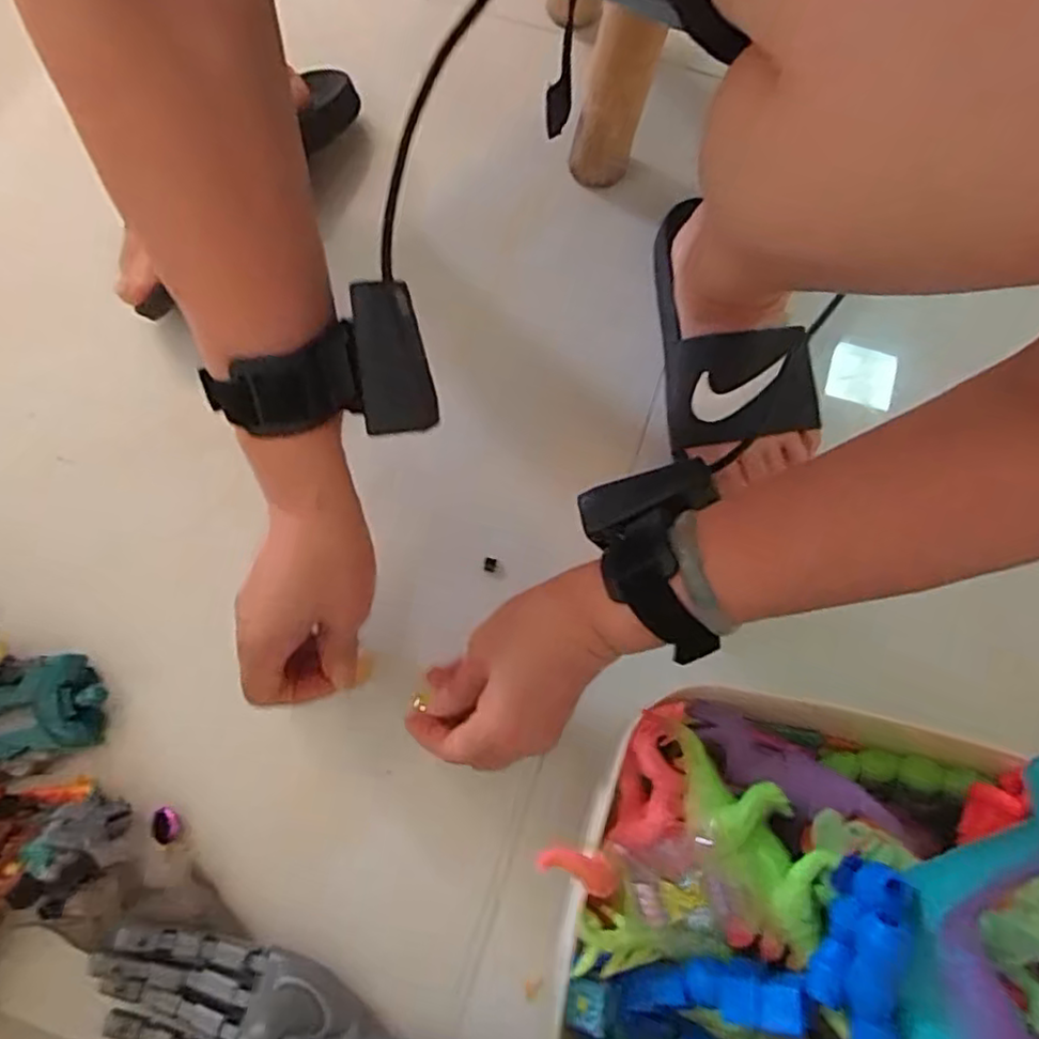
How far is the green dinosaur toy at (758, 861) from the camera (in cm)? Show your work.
Edge pixels: (679, 745), (823, 917)
Real span ≈ 9.9 cm
Apparent span = √((823 - 679)² + (917 - 745)²) = 224 px
Focal length ≈ 700 px
Distance = focal length × real span / apparent span = 700 × 9.9 / 224 = 30.9 cm
